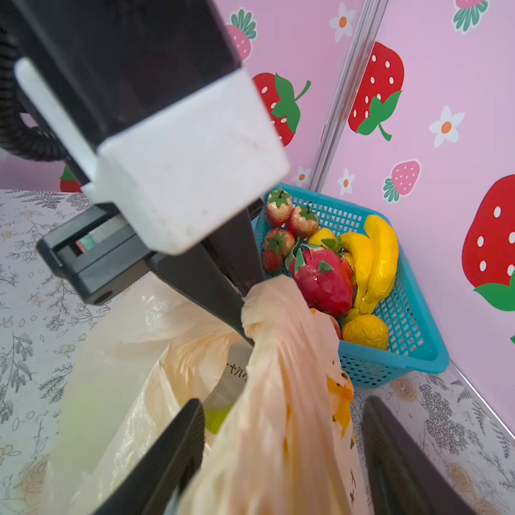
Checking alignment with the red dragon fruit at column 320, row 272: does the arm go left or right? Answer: Right
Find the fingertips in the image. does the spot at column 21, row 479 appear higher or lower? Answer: Lower
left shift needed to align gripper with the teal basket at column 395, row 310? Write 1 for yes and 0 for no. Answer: 0
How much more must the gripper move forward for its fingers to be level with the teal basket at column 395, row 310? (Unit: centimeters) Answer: 28.6 centimeters
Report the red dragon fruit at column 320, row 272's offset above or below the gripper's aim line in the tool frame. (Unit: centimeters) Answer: Down: 12.5 centimeters
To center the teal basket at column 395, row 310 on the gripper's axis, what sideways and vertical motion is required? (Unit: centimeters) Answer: Right: 17.3 centimeters / down: 18.2 centimeters
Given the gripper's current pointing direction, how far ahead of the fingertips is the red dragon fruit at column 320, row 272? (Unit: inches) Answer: 11.6 inches
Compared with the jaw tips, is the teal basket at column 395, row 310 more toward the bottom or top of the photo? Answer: Top
